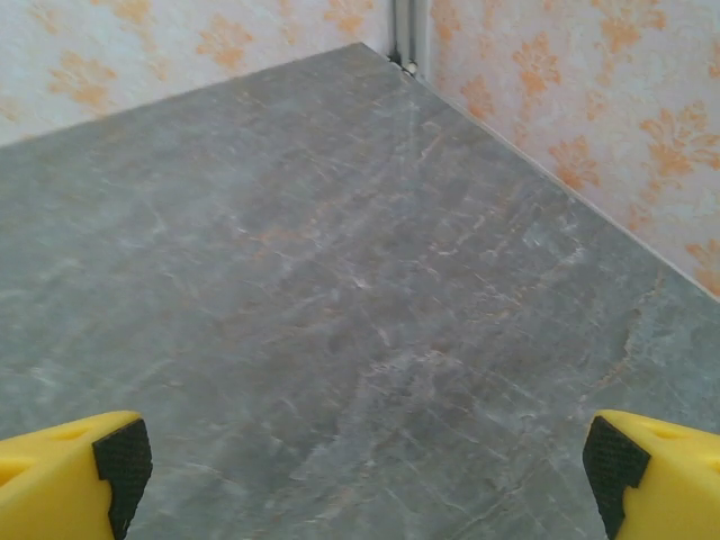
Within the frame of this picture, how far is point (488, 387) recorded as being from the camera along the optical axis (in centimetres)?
22.2

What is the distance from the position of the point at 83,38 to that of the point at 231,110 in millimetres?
143

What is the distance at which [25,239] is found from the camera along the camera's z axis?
326 millimetres

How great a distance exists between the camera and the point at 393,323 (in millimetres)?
252

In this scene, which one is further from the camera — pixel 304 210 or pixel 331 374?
pixel 304 210

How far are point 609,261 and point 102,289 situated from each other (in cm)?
32.4

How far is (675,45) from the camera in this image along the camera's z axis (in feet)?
0.875

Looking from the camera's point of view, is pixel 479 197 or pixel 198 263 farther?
pixel 479 197

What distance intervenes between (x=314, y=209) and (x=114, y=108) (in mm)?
282

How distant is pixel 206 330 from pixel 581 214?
0.255 metres

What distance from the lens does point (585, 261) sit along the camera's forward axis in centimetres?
27.1

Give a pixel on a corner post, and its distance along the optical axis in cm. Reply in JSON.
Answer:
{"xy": [403, 34], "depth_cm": 51.0}

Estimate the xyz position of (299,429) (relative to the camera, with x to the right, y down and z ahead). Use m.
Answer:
(-0.032, 0.080, 0.215)

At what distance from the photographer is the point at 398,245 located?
292 mm

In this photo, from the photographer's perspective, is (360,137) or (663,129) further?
(360,137)

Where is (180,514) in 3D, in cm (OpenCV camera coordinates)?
(-8.2, 11.0, 19.3)

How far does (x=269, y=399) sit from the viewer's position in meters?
0.226

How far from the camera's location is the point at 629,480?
0.079 m
